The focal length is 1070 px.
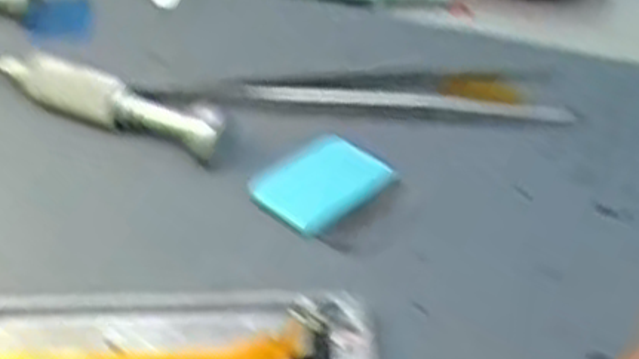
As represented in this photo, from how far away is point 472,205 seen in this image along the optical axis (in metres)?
0.326

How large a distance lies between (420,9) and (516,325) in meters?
0.164

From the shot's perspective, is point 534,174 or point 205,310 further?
point 534,174

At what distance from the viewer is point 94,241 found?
1.035 feet

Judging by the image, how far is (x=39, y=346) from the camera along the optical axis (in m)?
0.271

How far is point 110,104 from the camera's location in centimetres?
34.3

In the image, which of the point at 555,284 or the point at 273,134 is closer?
the point at 555,284

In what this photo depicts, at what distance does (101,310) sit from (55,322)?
0.039 feet

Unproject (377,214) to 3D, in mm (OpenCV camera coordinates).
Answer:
(17, 10, 320)

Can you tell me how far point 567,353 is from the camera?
283 mm

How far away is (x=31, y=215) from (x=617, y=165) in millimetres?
184

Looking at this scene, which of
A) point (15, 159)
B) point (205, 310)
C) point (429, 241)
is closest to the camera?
point (205, 310)

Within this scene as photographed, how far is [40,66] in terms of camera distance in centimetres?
35.8

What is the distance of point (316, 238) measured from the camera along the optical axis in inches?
12.31

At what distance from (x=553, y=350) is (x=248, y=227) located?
93 mm

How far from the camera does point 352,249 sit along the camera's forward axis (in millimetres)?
306

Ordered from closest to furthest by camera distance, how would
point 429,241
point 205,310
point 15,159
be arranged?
1. point 205,310
2. point 429,241
3. point 15,159

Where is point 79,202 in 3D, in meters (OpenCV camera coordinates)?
(-0.074, 0.007, 0.327)

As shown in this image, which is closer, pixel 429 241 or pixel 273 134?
pixel 429 241

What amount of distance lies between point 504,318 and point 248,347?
2.89 inches

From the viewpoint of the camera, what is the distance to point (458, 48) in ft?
1.348

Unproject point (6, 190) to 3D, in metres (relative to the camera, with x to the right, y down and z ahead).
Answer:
(-0.099, 0.004, 0.335)
